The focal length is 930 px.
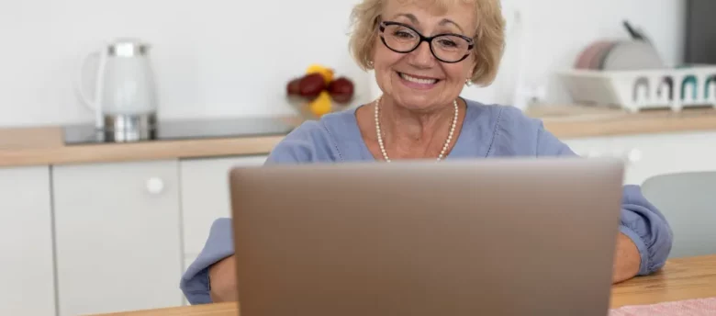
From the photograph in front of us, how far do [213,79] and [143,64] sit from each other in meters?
0.35

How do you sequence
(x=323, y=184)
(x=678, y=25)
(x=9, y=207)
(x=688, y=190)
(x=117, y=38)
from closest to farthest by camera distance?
1. (x=323, y=184)
2. (x=688, y=190)
3. (x=9, y=207)
4. (x=117, y=38)
5. (x=678, y=25)

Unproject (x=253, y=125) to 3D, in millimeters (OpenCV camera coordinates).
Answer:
(-274, -86, 2453)

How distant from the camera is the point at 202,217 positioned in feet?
7.27

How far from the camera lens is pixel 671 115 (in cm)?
260

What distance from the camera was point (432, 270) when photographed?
748 mm

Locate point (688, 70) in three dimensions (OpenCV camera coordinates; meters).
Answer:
(0.96, -0.26, 2.72)

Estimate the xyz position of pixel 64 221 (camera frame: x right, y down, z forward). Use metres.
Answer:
(-0.67, 0.14, 2.12)

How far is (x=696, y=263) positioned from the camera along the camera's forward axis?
54.4 inches

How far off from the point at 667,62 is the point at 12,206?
6.87 feet

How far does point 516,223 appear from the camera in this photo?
74 cm

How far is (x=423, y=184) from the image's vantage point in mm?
722

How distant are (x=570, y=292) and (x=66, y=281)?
162 cm

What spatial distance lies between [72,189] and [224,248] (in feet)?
3.15

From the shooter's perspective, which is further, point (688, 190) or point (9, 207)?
point (9, 207)

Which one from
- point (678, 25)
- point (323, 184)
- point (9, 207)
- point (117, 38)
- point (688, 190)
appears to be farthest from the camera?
point (678, 25)

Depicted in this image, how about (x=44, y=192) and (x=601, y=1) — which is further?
(x=601, y=1)

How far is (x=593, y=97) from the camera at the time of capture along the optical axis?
9.22ft

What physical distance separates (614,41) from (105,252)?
62.8 inches

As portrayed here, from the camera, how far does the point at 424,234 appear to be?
2.42 ft

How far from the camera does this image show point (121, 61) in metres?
2.32

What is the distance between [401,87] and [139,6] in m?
1.29
